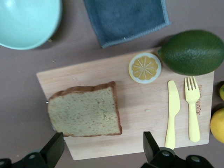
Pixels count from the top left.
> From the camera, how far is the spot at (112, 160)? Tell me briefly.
It's roughly 35.2 cm from the lens.
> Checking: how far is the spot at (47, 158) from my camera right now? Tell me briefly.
It's 11.3 cm away.
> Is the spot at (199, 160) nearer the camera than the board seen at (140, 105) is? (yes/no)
Yes.
